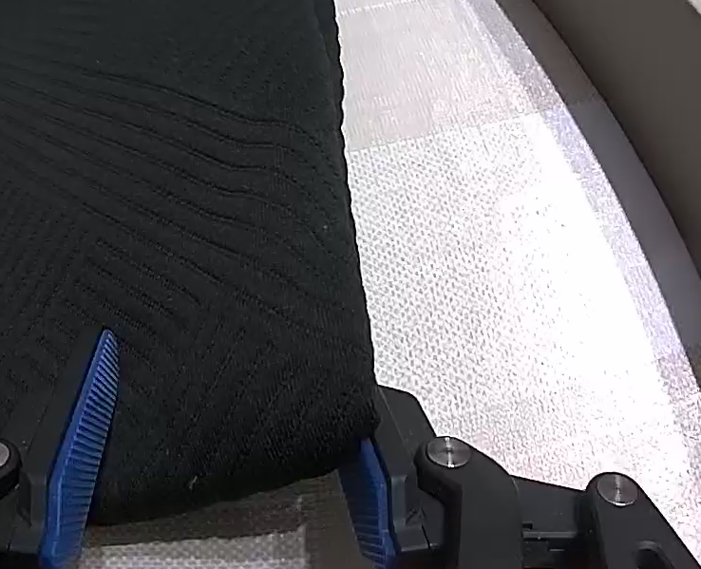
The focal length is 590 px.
Prompt: Camera-to-black knit cloth at pixel (17, 157) range? Answer in a sentence.
Response: The camera depth at the black knit cloth at pixel (17, 157) is 5.9 in.

Prompt: the surface at (209, 486) vs the checked table at pixel (502, 214), which is further away
Answer in a sentence.
Response: As for the surface at (209, 486) and the checked table at pixel (502, 214), the farther away is the checked table at pixel (502, 214).

Prompt: distance the checked table at pixel (502, 214) and the black knit cloth at pixel (17, 157)
Answer in a sentence.
Response: The actual distance between the checked table at pixel (502, 214) and the black knit cloth at pixel (17, 157) is close to 5.5 in.

Prompt: Can you see whether the surface at (679, 196) or the surface at (249, 551) is farther from the camera? Answer in a sentence.
Response: Seen from the camera, of the surface at (679, 196) and the surface at (249, 551) the further one is the surface at (679, 196).

Prompt: Estimate the real-world distance between the surface at (391, 360) and the surface at (249, 551). Answer in a sentence.
Response: Going straight from the surface at (391, 360) to the surface at (249, 551) covers 2.1 in.

Prompt: Could you estimate how far the surface at (417, 267) is from the camera? Answer in a sentence.
Response: As far as I can tell, the surface at (417, 267) is 5.7 in from the camera.

